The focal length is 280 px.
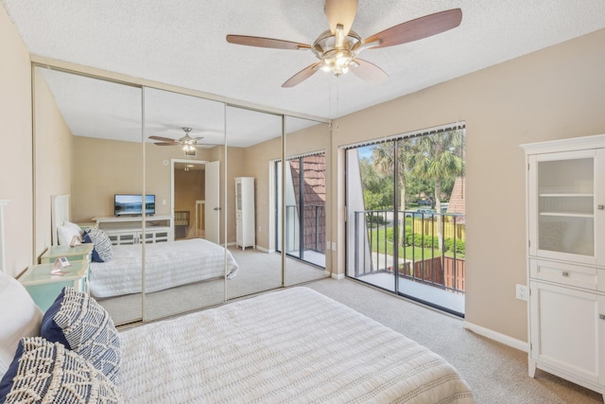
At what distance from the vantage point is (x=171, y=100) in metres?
3.04

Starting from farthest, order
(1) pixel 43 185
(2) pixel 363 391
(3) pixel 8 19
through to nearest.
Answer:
(1) pixel 43 185
(3) pixel 8 19
(2) pixel 363 391

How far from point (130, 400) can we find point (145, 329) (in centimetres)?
66

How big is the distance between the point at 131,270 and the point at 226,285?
3.40 ft

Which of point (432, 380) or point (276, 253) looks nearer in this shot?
point (432, 380)

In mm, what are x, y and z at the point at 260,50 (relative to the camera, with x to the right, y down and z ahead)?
(-341, -1226, 2242)

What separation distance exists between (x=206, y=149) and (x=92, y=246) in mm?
1518

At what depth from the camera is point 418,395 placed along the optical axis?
1.19 meters

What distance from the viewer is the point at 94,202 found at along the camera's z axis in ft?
8.96

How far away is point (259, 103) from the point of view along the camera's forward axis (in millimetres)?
3535

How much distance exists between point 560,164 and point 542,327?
118cm

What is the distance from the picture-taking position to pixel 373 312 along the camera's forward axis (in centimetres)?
305

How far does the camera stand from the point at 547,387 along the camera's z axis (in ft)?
6.23

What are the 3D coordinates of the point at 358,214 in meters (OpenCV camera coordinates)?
(0.87, 0.19, 4.27)

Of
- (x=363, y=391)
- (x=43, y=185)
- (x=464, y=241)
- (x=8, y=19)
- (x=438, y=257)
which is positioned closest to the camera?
(x=363, y=391)

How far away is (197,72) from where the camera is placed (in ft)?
8.59

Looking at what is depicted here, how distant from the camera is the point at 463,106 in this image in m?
2.72

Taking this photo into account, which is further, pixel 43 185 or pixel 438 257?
pixel 438 257

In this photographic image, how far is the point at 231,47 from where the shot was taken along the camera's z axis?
2.20 meters

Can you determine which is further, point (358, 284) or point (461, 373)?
point (358, 284)

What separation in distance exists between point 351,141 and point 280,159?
1.06m

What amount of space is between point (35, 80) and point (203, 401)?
2.89 meters

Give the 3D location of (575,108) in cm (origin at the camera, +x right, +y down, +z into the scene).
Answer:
(204, -70, 207)
